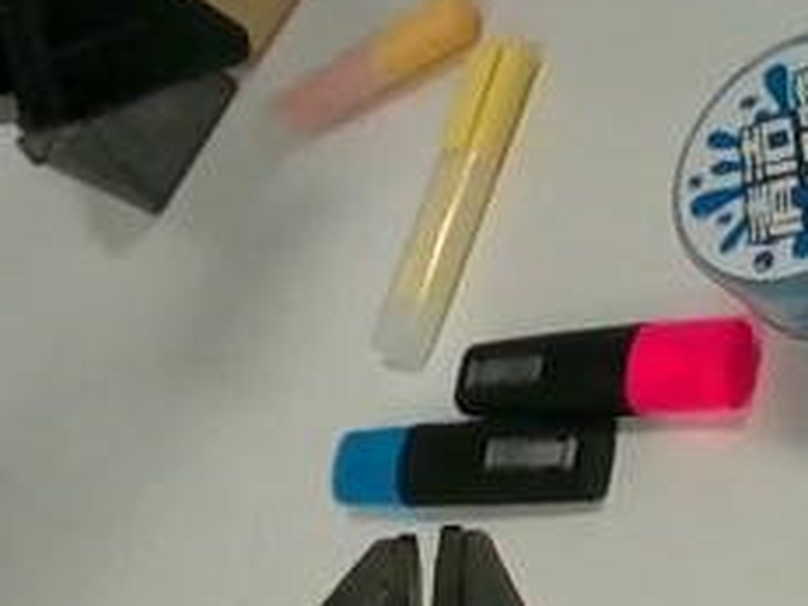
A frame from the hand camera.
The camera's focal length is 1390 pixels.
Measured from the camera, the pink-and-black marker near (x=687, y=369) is 37cm away.
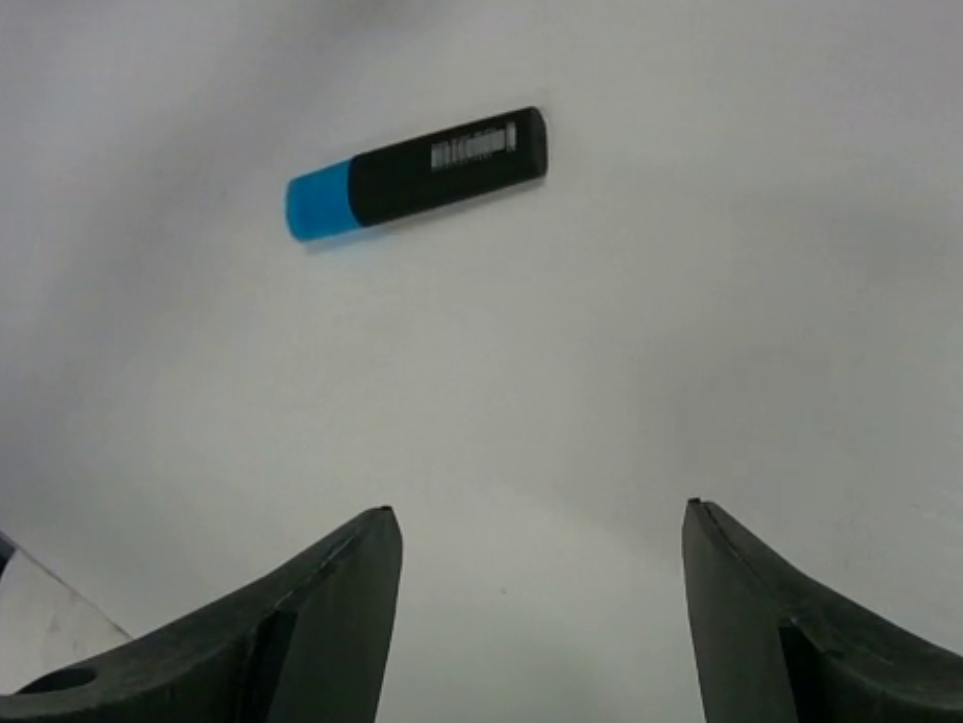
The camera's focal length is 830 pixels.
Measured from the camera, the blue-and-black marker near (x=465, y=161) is 28cm away.
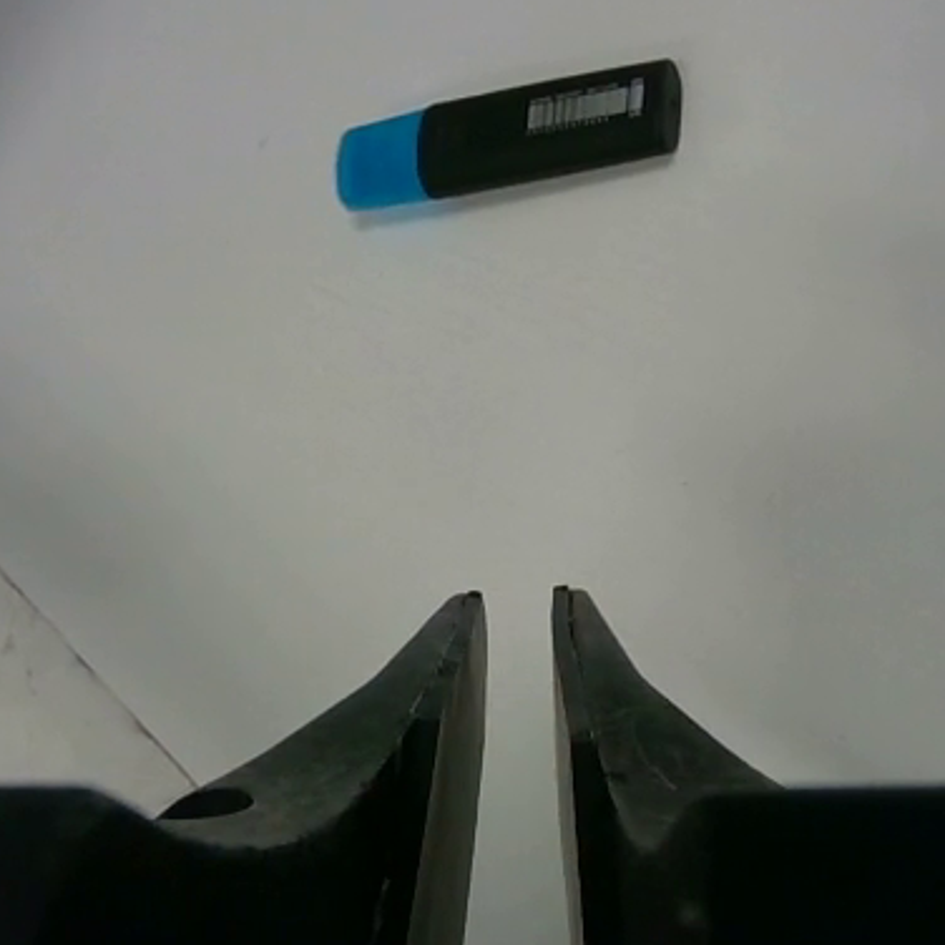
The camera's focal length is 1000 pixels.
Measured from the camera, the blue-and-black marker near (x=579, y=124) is 25cm away.
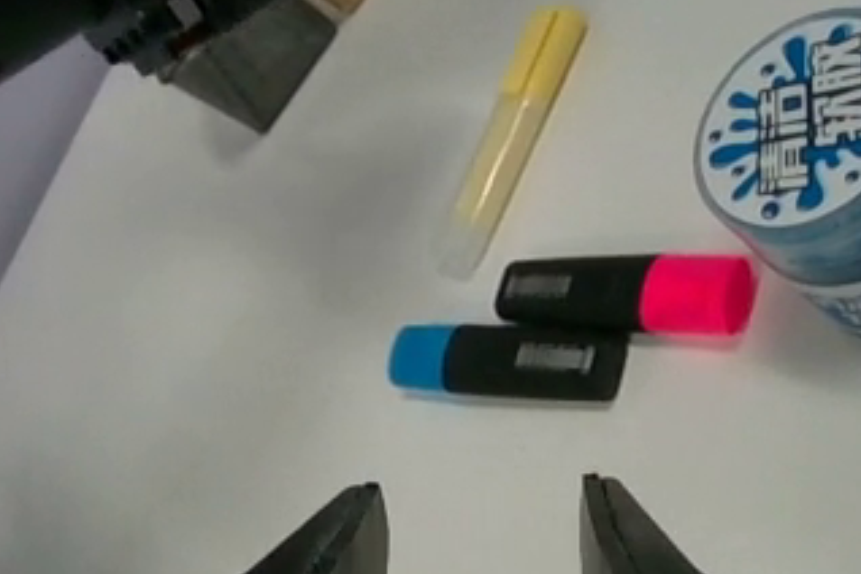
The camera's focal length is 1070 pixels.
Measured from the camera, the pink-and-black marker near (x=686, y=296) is 34cm away.
